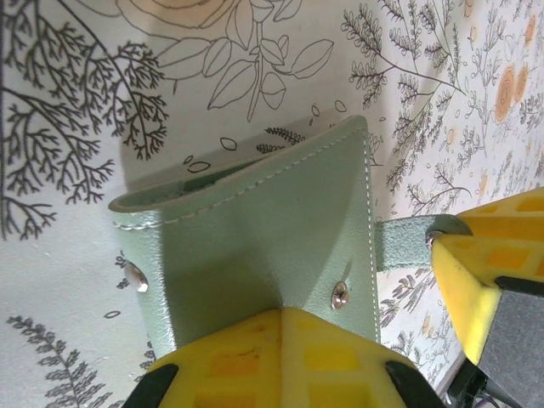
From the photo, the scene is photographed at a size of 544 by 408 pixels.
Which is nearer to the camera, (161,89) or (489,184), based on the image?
(161,89)

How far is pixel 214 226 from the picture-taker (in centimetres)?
7.0

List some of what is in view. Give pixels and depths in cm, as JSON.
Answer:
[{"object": "silver snap stud", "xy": [341, 295], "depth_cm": 10.7}]

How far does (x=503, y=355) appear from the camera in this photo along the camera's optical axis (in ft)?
0.309

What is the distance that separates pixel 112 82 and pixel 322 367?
0.073 metres

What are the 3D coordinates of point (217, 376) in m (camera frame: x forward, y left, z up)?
(0.061, 0.011, -0.032)

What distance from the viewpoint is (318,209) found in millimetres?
91

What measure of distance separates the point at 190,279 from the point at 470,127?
0.209 meters

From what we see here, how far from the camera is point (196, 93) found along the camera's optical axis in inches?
3.02

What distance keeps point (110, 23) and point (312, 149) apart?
51 mm

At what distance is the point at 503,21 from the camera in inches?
8.03

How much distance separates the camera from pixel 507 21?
21.0cm

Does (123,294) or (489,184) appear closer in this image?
(123,294)

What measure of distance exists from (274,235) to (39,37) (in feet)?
0.196

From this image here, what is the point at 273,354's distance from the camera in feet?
0.220

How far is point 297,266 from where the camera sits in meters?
0.091

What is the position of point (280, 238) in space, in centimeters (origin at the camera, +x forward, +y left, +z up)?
(8.4, -0.2, -0.9)
